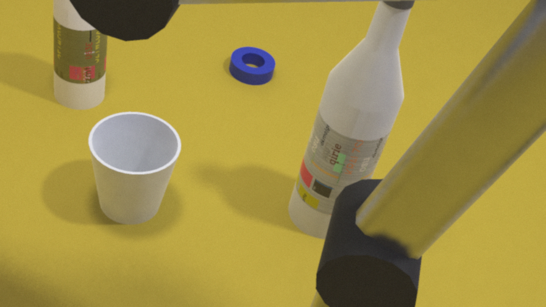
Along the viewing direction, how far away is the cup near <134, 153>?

Roughly 79.4 cm.

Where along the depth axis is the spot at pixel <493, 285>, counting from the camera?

Roughly 81.1 cm.

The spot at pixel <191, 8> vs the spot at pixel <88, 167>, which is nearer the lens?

The spot at pixel <88, 167>.

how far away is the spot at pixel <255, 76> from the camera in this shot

Roughly 97.6 cm.

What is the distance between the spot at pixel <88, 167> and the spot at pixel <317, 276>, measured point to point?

Roughly 38.0 cm.

